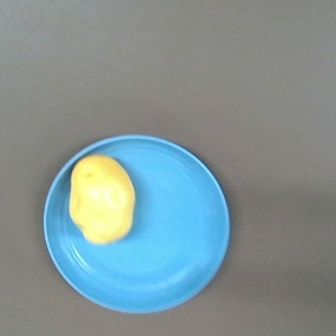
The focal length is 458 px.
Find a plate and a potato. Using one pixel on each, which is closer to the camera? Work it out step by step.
Plate: pixel (171, 254), depth ≈ 51.8 cm
Potato: pixel (102, 198), depth ≈ 45.3 cm
Compare the depths: 45.3 < 51.8
Answer: potato
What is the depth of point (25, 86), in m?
0.470
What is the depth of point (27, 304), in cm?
54.5
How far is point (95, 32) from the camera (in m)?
0.454
